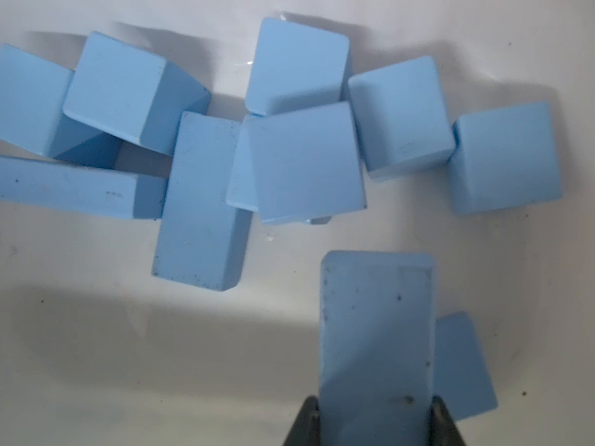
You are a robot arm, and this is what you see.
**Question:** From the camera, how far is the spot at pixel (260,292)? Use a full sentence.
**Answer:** Measured from the camera, the spot at pixel (260,292) is 15.2 centimeters away.

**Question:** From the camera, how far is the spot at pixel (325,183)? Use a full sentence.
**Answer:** Measured from the camera, the spot at pixel (325,183) is 10.1 centimeters away.

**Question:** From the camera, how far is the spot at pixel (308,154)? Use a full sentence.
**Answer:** Measured from the camera, the spot at pixel (308,154) is 10.2 centimeters away.

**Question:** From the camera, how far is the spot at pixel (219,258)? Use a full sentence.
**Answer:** Measured from the camera, the spot at pixel (219,258) is 14.0 centimeters away.

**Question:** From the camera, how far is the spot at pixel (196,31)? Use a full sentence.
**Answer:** Measured from the camera, the spot at pixel (196,31) is 14.6 centimeters away.

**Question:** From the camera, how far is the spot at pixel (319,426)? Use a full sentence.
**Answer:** Measured from the camera, the spot at pixel (319,426) is 8.7 centimeters away.

